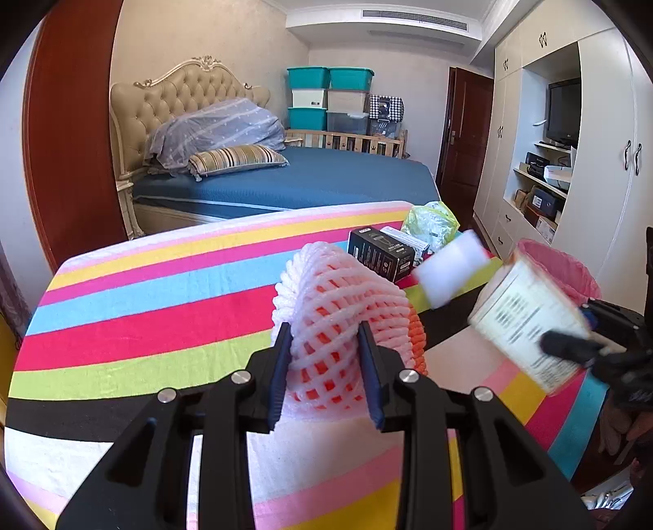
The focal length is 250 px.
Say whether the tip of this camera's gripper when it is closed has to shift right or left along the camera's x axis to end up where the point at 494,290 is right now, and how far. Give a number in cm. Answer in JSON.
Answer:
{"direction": "right", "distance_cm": 10.5}

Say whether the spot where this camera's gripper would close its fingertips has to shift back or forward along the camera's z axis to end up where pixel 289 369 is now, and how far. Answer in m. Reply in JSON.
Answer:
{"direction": "back", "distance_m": 0.032}

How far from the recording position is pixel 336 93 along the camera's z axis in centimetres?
275.0

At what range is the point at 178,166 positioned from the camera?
1252 millimetres

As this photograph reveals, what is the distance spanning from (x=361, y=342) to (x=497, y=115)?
9.785ft

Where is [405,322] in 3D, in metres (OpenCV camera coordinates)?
(0.047, 0.032, 0.140)

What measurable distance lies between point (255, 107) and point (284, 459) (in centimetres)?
232.0

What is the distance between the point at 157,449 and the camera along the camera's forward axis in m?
0.040

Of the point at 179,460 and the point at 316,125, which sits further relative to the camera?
the point at 316,125

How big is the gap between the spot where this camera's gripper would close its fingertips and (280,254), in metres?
0.237

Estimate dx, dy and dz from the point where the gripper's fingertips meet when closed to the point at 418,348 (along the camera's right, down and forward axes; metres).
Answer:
(0.058, 0.015, 0.014)

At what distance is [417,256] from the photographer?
1.067 ft

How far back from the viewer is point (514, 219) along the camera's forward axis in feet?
4.855

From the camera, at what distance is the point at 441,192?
3.471 meters

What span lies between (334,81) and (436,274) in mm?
3448

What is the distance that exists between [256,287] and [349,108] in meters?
3.317

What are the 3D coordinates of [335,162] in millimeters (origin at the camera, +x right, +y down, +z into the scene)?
(63, -719, 1609)

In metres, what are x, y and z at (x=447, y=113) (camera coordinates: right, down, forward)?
(1.851, -2.358, 2.979)

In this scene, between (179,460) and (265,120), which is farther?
(265,120)

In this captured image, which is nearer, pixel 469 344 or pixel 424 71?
pixel 469 344

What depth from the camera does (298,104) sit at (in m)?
2.976

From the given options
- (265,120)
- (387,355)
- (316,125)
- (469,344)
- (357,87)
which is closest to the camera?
(387,355)

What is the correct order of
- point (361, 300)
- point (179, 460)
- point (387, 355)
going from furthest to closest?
point (361, 300)
point (387, 355)
point (179, 460)

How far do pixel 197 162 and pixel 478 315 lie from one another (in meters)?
1.448

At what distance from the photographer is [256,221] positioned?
0.442m

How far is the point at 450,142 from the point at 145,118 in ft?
12.295

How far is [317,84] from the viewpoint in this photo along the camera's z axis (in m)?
2.728
